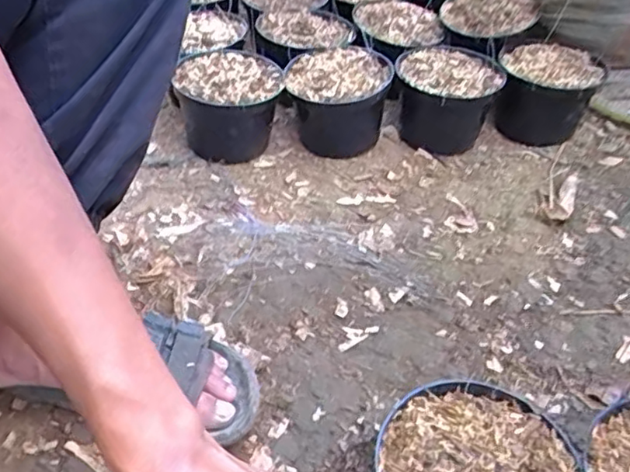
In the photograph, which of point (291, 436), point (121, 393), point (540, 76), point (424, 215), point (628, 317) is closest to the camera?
point (121, 393)

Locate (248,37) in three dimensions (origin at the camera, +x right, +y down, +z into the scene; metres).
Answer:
(-0.098, -0.290, 0.893)

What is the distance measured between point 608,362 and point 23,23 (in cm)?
59.5

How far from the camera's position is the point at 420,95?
2.579ft

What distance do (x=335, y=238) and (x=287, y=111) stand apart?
288 millimetres

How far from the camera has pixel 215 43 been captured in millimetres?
871

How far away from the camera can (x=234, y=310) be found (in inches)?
25.48

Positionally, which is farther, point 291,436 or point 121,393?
point 291,436

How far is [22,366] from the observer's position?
0.516 metres

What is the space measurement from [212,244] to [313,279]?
0.125 m

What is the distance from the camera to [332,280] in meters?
0.682

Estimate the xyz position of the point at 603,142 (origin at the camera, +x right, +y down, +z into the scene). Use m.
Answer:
(0.413, -0.134, 0.874)

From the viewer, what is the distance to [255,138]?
84.6 centimetres

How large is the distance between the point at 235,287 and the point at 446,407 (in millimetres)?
283

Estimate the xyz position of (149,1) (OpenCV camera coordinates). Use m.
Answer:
(-0.116, -0.164, 0.427)

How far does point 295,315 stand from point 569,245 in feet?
1.123

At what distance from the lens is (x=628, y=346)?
626 mm

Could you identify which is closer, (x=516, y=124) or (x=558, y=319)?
(x=558, y=319)

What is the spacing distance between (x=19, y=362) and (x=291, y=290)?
27.5 cm

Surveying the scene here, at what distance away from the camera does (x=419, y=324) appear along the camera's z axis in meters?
0.649

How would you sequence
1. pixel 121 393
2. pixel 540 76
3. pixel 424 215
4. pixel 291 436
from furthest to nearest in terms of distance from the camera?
pixel 540 76 → pixel 424 215 → pixel 291 436 → pixel 121 393

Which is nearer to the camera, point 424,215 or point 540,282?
point 540,282

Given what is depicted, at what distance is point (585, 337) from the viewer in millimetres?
635
